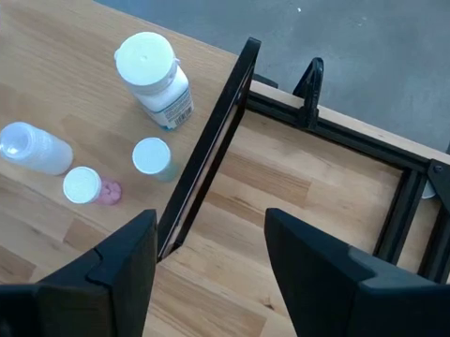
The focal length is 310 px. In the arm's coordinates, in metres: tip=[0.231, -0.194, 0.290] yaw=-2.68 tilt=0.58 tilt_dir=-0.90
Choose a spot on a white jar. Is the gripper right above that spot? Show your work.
White jar: pixel (153, 80)
Spot straight below the gripper: (227, 229)
Offset right in the picture ≈ -0.043 m
Offset up in the picture ≈ 0.093 m
Picture right, in the arm's axes = (cos(yaw), sin(yaw)) = (cos(-2.68), sin(-2.68)) = (-0.895, -0.445)
Picture up, in the arm's axes = (-sin(yaw), cos(yaw)) = (0.445, -0.895)
Move = offset right · picture right + offset up · picture up = -0.043 · (-0.895, -0.445) + 0.093 · (0.445, -0.895) = (0.080, -0.064) m
New position = tip + move = (0.231, -0.194) + (0.080, -0.064) = (0.311, -0.258) m
Distance to move = √(0.080² + (-0.064)²) = 0.102 m
Lined up (within 0.02 m)? 0.102 ≥ 0.02, so no
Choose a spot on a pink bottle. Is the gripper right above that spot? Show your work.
Pink bottle: pixel (89, 185)
Spot straight below the gripper: (227, 229)
Offset right in the picture ≈ -0.093 m
Offset up in the picture ≈ 0.028 m
Picture right, in the arm's axes = (cos(yaw), sin(yaw)) = (cos(-2.68), sin(-2.68)) = (-0.895, -0.445)
Picture up, in the arm's axes = (-sin(yaw), cos(yaw)) = (0.445, -0.895)
Move = offset right · picture right + offset up · picture up = -0.093 · (-0.895, -0.445) + 0.028 · (0.445, -0.895) = (0.096, 0.016) m
New position = tip + move = (0.231, -0.194) + (0.096, 0.016) = (0.327, -0.178) m
Distance to move = √(0.096² + 0.016²) = 0.097 m
Lined up (within 0.02 m)? 0.097 ≥ 0.02, so no
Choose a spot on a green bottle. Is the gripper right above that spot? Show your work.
Green bottle: pixel (153, 156)
Spot straight below the gripper: (227, 229)
Offset right in the picture ≈ -0.048 m
Offset up in the picture ≈ 0.047 m
Picture right, in the arm's axes = (cos(yaw), sin(yaw)) = (cos(-2.68), sin(-2.68)) = (-0.895, -0.445)
Picture up, in the arm's axes = (-sin(yaw), cos(yaw)) = (0.445, -0.895)
Move = offset right · picture right + offset up · picture up = -0.048 · (-0.895, -0.445) + 0.047 · (0.445, -0.895) = (0.064, -0.021) m
New position = tip + move = (0.231, -0.194) + (0.064, -0.021) = (0.295, -0.215) m
Distance to move = √(0.064² + (-0.021)²) = 0.067 m
Lined up (within 0.02 m)? 0.067 ≥ 0.02, so no
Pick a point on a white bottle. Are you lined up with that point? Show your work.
White bottle: pixel (35, 149)
Spot straight below the gripper: (227, 229)
Offset right in the picture ≈ -0.139 m
Offset up in the picture ≈ 0.057 m
Picture right, in the arm's axes = (cos(yaw), sin(yaw)) = (cos(-2.68), sin(-2.68)) = (-0.895, -0.445)
Picture up, in the arm's axes = (-sin(yaw), cos(yaw)) = (0.445, -0.895)
Move = offset right · picture right + offset up · picture up = -0.139 · (-0.895, -0.445) + 0.057 · (0.445, -0.895) = (0.150, 0.011) m
New position = tip + move = (0.231, -0.194) + (0.150, 0.011) = (0.381, -0.183) m
Distance to move = √(0.150² + 0.011²) = 0.150 m
Lined up (within 0.02 m)? 0.150 ≥ 0.02, so no
